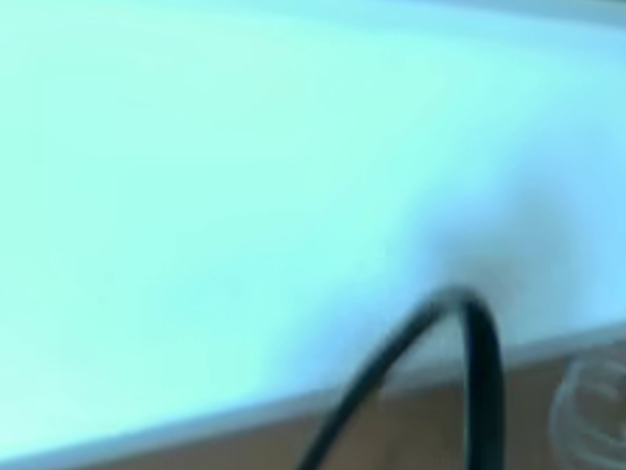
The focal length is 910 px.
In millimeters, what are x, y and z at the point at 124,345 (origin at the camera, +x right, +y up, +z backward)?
(-120, -72, -629)

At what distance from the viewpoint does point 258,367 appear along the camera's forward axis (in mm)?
715

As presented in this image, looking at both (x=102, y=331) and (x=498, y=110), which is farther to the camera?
(x=498, y=110)

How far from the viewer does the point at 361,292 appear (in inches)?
28.57

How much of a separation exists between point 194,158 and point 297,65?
0.274ft

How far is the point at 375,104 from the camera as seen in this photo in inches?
24.17

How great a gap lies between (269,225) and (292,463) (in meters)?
0.218

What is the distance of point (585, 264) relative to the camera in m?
0.876

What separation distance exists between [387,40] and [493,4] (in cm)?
9.2

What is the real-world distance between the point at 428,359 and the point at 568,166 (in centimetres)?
21.8

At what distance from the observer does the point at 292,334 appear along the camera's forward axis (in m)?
0.712

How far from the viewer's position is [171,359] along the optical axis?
0.662m

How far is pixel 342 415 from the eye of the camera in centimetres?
80.1

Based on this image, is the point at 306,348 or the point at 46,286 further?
the point at 306,348

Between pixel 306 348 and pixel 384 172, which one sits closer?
pixel 384 172

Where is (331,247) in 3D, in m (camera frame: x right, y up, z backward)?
(0.016, -0.009, -0.675)

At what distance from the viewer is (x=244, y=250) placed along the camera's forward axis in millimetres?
633

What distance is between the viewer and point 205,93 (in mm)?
545

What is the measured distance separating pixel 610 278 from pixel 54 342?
571mm

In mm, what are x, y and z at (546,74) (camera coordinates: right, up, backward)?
(180, 124, -681)

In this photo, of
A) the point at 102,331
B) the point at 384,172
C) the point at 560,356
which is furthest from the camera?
the point at 560,356

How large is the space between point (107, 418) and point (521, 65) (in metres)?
0.387

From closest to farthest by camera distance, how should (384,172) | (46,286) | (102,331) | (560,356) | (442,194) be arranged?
(46,286), (102,331), (384,172), (442,194), (560,356)
